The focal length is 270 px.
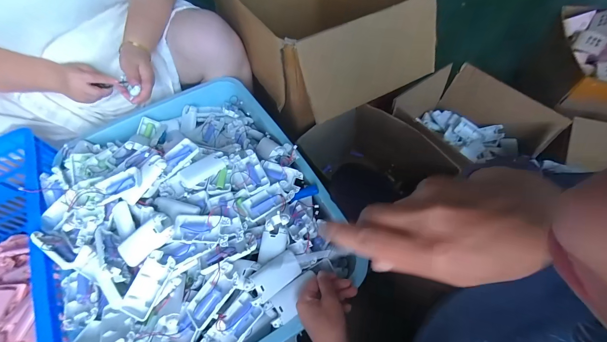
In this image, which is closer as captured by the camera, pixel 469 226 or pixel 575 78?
pixel 469 226

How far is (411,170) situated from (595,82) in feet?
2.02

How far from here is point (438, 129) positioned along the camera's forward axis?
0.90 m

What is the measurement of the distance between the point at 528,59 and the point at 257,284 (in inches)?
60.13

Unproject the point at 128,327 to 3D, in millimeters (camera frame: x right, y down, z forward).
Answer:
(-260, 232, 398)

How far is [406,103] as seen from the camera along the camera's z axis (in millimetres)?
920

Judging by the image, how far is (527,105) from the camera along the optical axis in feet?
2.55

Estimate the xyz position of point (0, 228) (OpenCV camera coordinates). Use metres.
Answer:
(-0.843, 0.161, 0.746)

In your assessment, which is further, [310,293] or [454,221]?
[310,293]

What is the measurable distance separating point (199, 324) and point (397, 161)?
689 millimetres

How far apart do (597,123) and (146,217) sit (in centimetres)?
110.2

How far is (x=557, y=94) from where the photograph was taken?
4.096 ft

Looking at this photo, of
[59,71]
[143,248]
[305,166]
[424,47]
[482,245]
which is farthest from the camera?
[424,47]

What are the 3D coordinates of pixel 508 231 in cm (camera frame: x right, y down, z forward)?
(11.1, 3.3, 14.5)

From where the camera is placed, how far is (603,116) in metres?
0.85

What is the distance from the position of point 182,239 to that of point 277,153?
23.0 cm

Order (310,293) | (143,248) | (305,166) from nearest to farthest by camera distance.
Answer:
1. (310,293)
2. (143,248)
3. (305,166)

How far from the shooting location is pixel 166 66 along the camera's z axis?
0.69 m

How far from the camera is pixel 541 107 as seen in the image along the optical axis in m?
0.76

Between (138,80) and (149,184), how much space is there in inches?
9.11

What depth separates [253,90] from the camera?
0.82 metres

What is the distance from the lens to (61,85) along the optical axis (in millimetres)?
611
